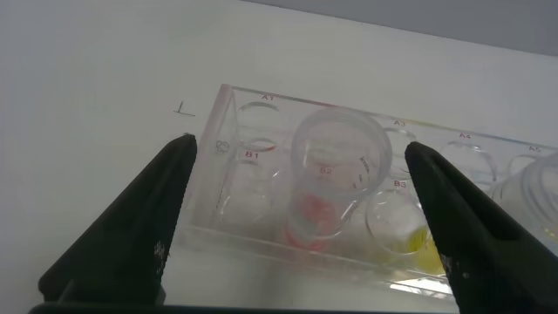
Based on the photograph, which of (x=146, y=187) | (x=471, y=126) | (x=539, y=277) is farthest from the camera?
(x=471, y=126)

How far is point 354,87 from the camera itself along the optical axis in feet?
0.830

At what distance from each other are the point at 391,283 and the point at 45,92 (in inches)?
11.74

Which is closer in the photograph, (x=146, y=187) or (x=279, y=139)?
(x=146, y=187)

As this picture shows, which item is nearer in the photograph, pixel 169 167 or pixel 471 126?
pixel 169 167

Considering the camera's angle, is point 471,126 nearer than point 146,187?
No

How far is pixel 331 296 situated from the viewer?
0.572 ft

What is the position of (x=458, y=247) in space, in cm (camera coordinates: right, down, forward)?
(5.5, 2.7, 8.5)

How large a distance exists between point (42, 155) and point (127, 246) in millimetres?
190

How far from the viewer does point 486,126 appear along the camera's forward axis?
0.244 meters

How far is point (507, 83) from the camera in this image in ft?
0.881

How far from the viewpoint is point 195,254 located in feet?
0.592

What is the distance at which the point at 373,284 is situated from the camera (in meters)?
0.178

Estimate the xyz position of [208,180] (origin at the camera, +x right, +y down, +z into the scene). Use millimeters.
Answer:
(-49, 14, 203)

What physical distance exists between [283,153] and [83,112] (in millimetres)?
162

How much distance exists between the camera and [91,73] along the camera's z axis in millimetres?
240

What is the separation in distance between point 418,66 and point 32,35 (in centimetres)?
36.0

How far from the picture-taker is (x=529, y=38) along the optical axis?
279 mm

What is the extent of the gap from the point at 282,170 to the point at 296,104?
64 mm

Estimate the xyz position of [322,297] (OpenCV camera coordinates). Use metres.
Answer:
(0.028, 0.085, 0.173)

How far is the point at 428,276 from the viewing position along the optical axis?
0.594 feet

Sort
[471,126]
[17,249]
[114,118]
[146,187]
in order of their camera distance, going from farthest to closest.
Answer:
[471,126] → [114,118] → [17,249] → [146,187]

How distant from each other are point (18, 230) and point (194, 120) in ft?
0.441
